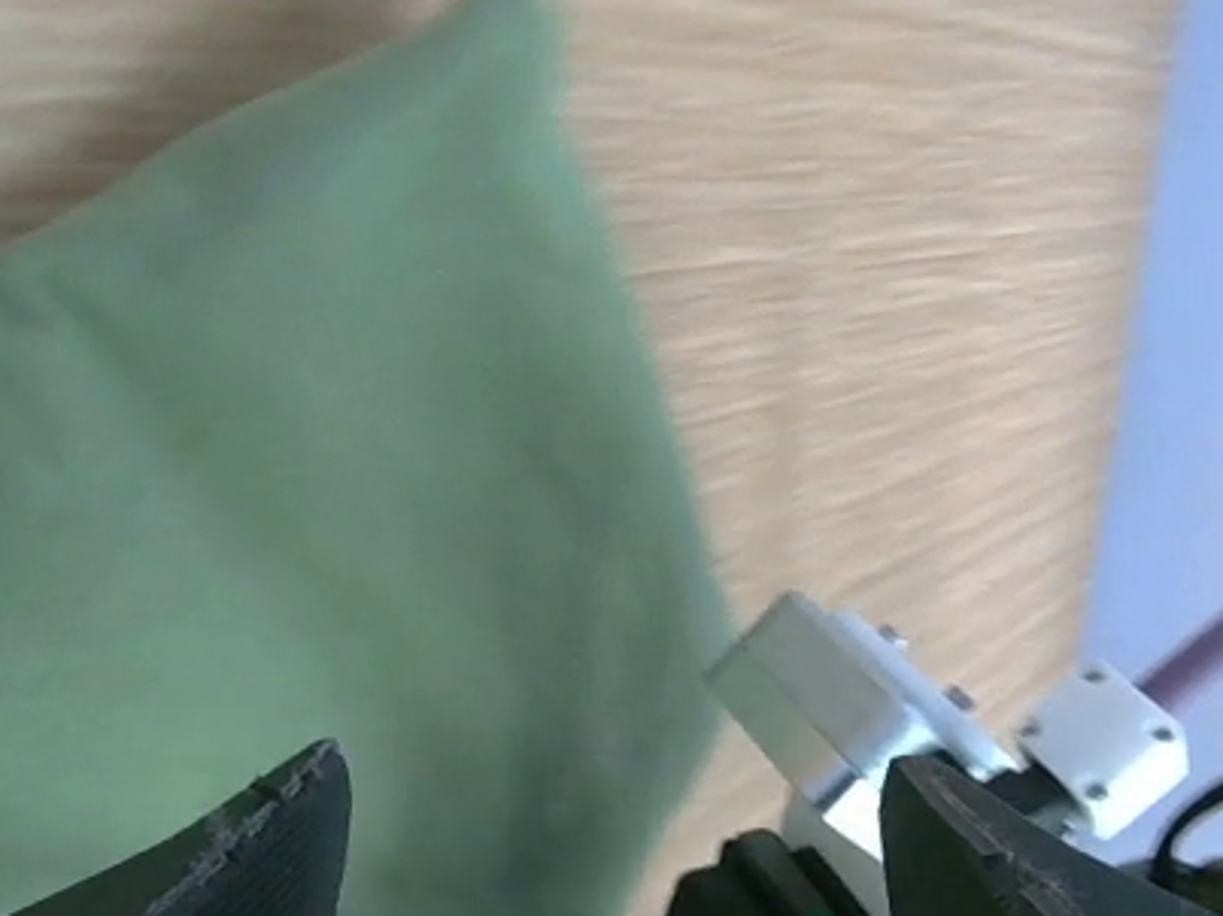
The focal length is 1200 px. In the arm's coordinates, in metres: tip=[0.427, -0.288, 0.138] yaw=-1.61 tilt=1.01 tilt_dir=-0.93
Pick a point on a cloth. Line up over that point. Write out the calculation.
Cloth: pixel (286, 450)
Where the gripper would land: (165, 604)
Error right in the image ~ 0.024 m
Error up in the image ~ 0.025 m
Image right, in the arm's axes = (cos(yaw), sin(yaw)) = (cos(-1.61), sin(-1.61)) = (-0.039, -0.999)
Image up, in the arm's axes = (-sin(yaw), cos(yaw)) = (0.999, -0.039)
Move = error right * image right + error up * image up = 0.024 * (-0.039, -0.999) + 0.025 * (0.999, -0.039) = (0.024, -0.025) m
Goal = tip + move = (0.427, -0.288) + (0.024, -0.025) = (0.451, -0.313) m
Distance to move = sqrt(0.024**2 + (-0.025)**2) = 0.035 m
Lined up before moving (within 0.02 m)? 0.035 >= 0.02, so no
